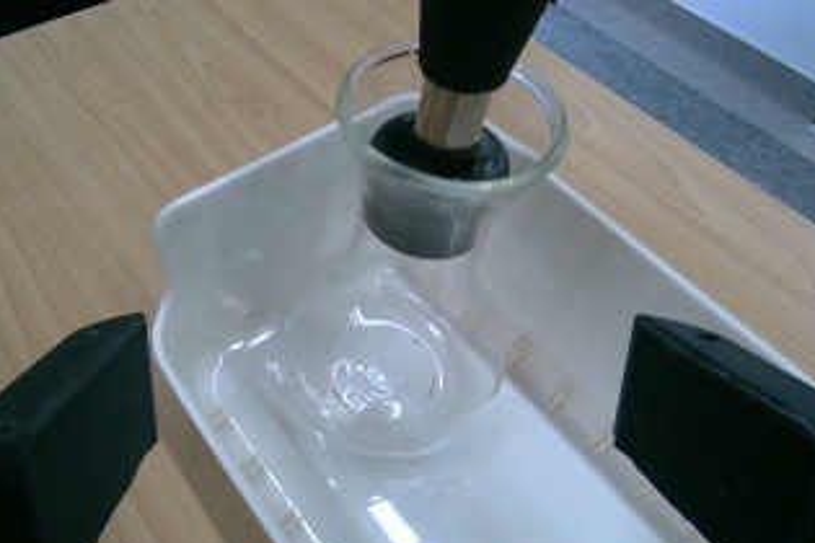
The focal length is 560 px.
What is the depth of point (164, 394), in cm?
24.4
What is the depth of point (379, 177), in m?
0.126
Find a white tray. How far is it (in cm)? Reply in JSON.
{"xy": [516, 526], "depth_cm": 21.8}
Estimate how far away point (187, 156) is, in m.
0.320
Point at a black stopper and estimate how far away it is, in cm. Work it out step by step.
Location: (474, 32)
Edge pixels: (420, 46), (521, 46)
Size in the image = 521 - 420 = 101 px
True size ~ 2.0 cm
Distance = focal length * true size / size in the image = 560 * 2.0 / 101 = 11.1 cm
